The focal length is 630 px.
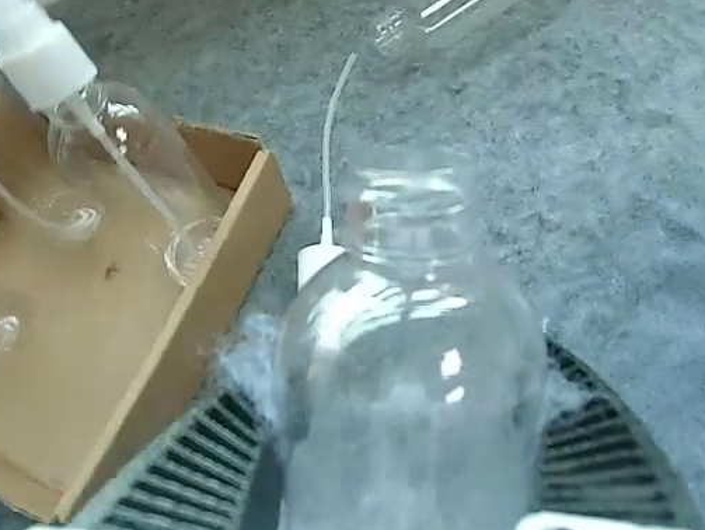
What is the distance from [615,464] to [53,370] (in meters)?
0.24

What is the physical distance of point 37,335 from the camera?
0.920 feet

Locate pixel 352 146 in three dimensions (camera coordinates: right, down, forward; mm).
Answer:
(0, -56, 298)

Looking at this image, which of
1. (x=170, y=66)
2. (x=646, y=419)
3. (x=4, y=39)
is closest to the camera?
(x=4, y=39)

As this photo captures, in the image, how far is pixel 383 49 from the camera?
12.75 inches

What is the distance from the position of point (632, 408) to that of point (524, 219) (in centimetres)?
8.3

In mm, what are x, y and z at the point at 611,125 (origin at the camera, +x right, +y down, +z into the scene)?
(111, -60, 273)

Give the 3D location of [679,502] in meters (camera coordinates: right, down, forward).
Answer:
(0.045, 0.032, 0.088)

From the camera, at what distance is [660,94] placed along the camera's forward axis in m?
0.28

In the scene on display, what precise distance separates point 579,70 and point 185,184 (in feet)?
0.60

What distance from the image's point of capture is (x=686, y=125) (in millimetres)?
265

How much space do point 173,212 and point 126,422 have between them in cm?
7.9

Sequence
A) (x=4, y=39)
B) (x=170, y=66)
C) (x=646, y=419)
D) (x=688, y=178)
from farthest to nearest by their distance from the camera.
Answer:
(x=170, y=66) → (x=688, y=178) → (x=646, y=419) → (x=4, y=39)

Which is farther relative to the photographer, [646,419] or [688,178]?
[688,178]

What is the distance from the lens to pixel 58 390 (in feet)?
0.87

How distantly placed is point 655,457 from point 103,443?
0.551ft

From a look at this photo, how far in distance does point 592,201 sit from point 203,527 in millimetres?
214

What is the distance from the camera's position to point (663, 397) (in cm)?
21.8

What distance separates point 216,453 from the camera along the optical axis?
0.10 m

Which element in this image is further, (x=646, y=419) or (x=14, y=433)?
(x=14, y=433)

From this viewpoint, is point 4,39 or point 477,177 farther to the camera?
point 477,177

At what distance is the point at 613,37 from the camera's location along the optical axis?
29.6 cm

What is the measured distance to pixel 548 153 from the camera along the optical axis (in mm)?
273
